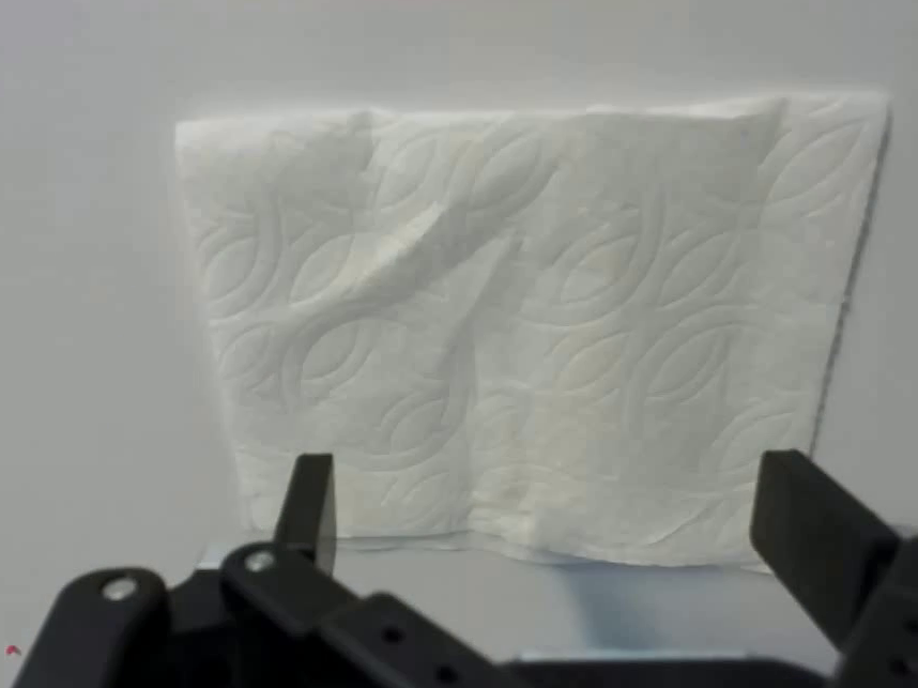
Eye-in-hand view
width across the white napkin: 18 centimeters
